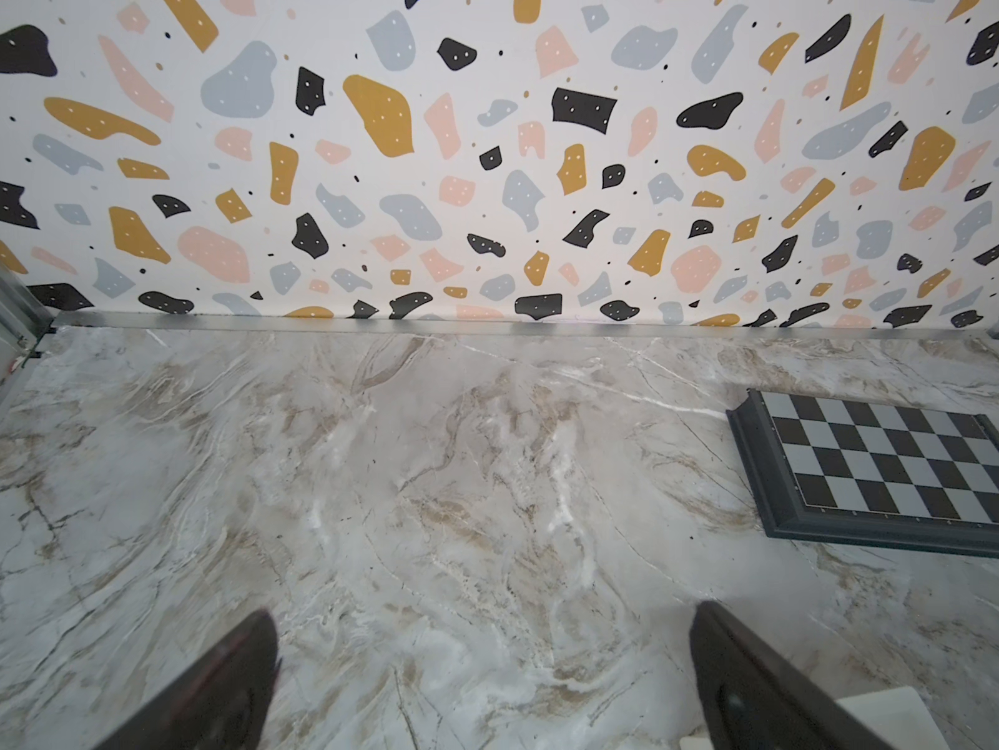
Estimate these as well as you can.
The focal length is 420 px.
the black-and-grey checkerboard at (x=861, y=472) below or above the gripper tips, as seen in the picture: above
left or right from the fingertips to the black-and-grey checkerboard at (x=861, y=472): right
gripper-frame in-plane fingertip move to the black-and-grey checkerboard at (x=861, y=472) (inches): 13 to the right, then 5 down
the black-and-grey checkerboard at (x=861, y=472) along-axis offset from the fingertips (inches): 9
